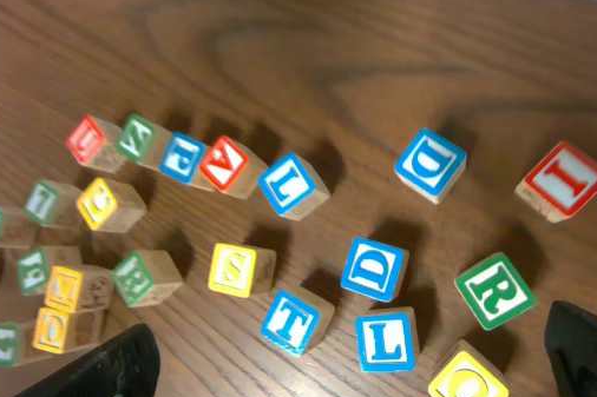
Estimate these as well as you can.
What is the forward (approach-axis) distance from the jaw tips to the yellow block at pixel (97, 202), in centimetres?
The approach-axis offset between the TCP and the yellow block at pixel (97, 202) is 19 cm.

Is the yellow-faced wooden cube at pixel (241, 276) less than 8.4 cm from where the fingers end? True or false?
False.

Work out how far left or right the yellow block at pixel (97, 202) is from the claw. (in centimetres)
Measured left/right from the fingertips, the yellow block at pixel (97, 202) sits 18 cm left.

How far forward along the gripper's axis does the yellow cube at pixel (80, 284) sit relative to the gripper's fingertips, in centimetres?
The forward distance from the fingertips along the gripper's pointing direction to the yellow cube at pixel (80, 284) is 16 cm.

